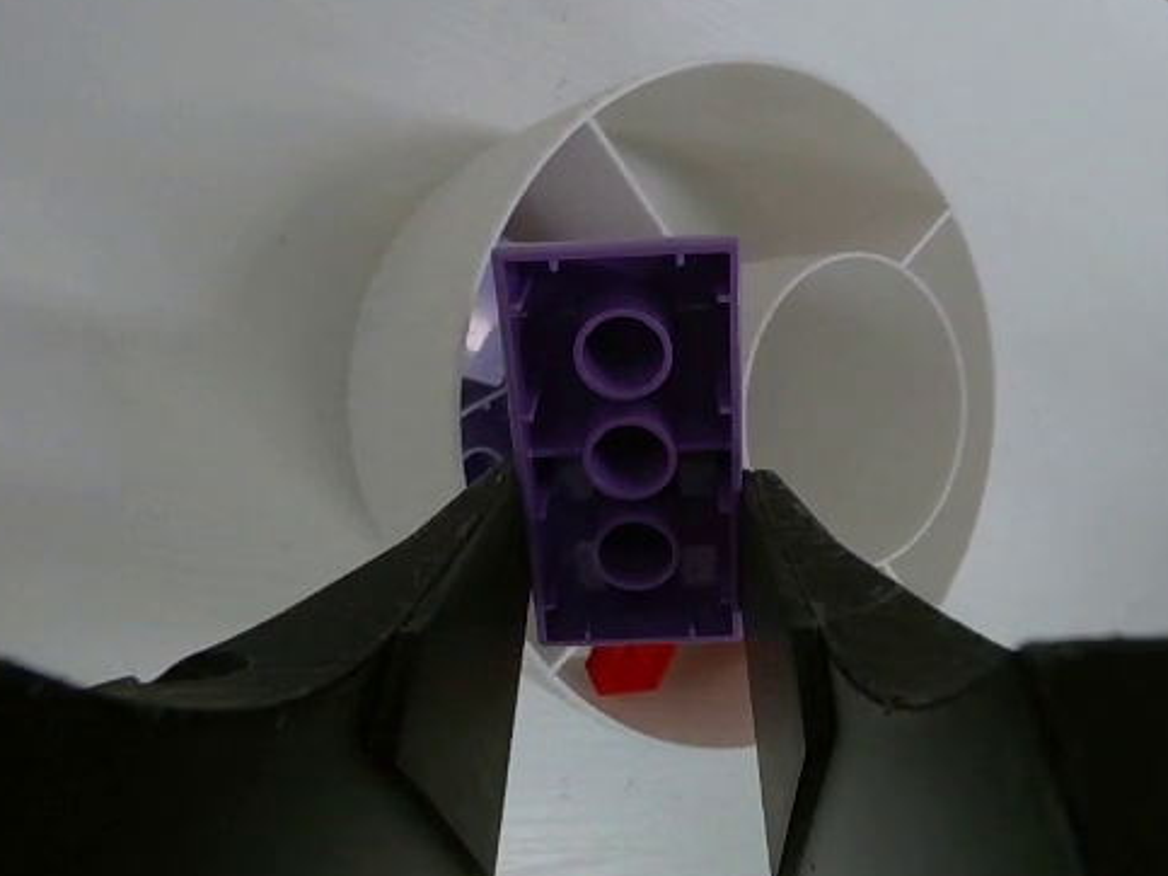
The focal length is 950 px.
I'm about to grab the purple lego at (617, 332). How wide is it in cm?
3.1
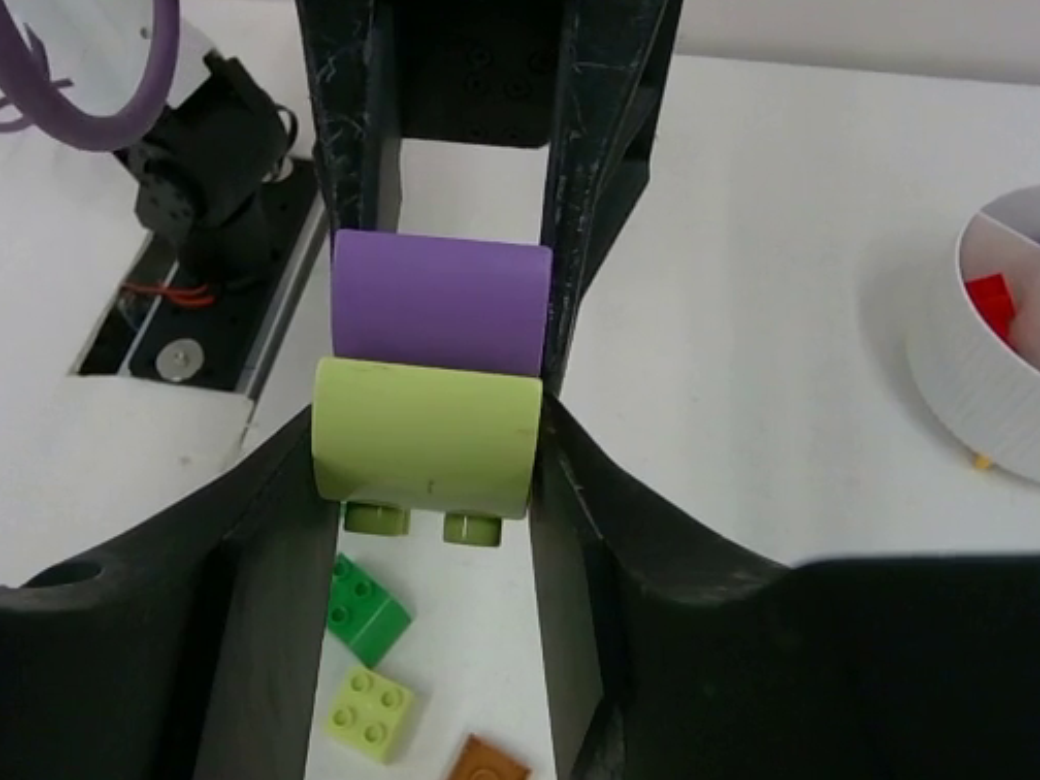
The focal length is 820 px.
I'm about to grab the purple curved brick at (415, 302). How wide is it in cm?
1.9
